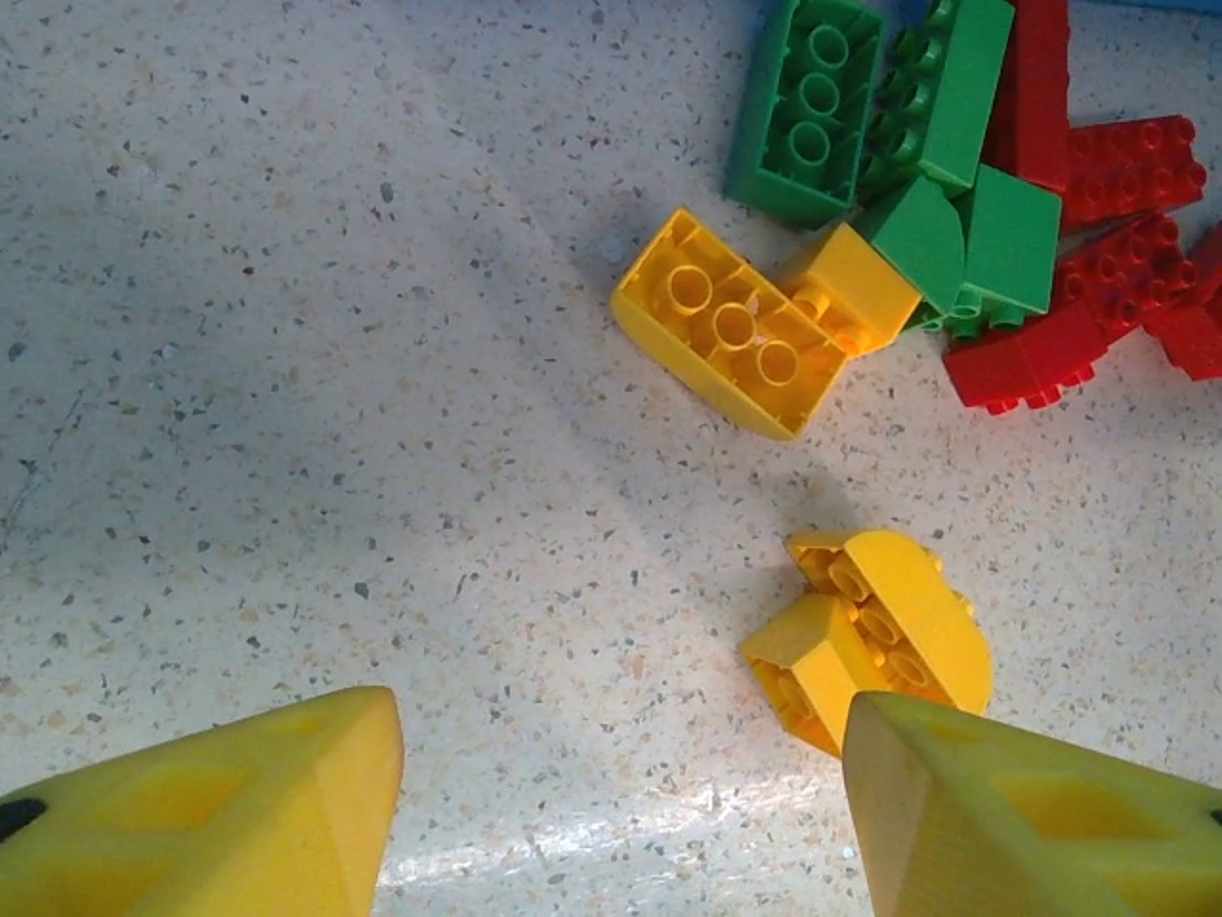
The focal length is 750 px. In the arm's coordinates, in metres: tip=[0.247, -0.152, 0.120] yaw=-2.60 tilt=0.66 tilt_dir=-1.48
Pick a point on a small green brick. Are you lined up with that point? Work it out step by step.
Small green brick: at (913, 228)
Spot straight below the gripper: (491, 630)
Error right in the image ≈ 0.111 m
Error up in the image ≈ 0.112 m
Image right, in the arm's axes = (cos(yaw), sin(yaw)) = (cos(-2.60), sin(-2.60)) = (-0.857, -0.516)
Image up, in the arm's axes = (-sin(yaw), cos(yaw)) = (0.516, -0.857)
Move = error right × image right + error up × image up = 0.111 × (-0.857, -0.516) + 0.112 × (0.516, -0.857) = (-0.037, -0.153) m
New position = tip + move = (0.247, -0.152) + (-0.037, -0.153) = (0.210, -0.305) m
Distance to move = √((-0.037)² + (-0.153)²) = 0.157 m
Lined up (within 0.02 m)? 0.157 ≥ 0.02, so no
